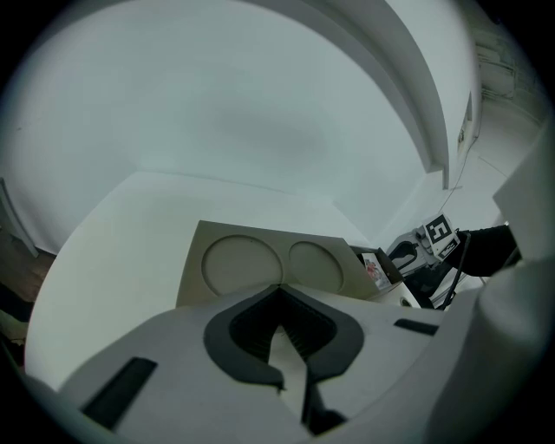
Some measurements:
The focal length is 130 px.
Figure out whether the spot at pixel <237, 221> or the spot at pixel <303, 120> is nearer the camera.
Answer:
spot at pixel <237, 221>
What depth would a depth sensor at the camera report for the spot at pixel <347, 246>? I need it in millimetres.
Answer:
216
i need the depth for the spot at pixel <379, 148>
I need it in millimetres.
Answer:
491
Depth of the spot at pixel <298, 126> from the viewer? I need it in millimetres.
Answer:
362
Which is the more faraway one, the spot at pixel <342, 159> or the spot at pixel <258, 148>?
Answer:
spot at pixel <342, 159>
